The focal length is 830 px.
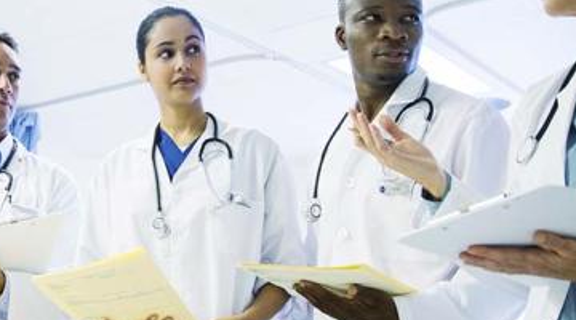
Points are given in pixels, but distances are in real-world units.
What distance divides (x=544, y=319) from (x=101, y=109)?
16.8 feet

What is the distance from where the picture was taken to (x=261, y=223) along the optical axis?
204 centimetres

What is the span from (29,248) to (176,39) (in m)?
0.66

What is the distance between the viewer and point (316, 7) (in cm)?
450

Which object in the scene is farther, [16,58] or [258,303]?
[16,58]

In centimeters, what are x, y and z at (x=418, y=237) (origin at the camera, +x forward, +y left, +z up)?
(129, -19, -12)

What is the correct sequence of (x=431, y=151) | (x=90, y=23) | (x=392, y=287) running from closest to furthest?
1. (x=392, y=287)
2. (x=431, y=151)
3. (x=90, y=23)

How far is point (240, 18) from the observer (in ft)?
15.0

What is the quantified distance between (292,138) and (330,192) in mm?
5247

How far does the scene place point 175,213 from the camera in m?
2.01

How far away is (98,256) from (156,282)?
56cm

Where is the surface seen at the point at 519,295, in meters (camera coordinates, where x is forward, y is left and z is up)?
(1.64, -0.42, -0.25)

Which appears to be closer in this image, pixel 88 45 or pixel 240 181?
pixel 240 181

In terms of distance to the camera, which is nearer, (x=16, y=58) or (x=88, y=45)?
(x=16, y=58)

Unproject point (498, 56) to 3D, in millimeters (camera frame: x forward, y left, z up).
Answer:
(5410, -1242, 613)

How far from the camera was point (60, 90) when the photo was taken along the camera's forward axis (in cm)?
574

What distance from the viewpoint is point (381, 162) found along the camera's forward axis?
1.77 m

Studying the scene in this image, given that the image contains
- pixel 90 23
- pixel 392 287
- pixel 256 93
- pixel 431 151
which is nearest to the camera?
pixel 392 287

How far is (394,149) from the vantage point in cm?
170

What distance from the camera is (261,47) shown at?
16.5 feet

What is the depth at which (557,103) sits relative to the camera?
159 cm

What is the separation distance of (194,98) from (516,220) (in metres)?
1.11

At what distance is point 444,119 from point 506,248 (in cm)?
65
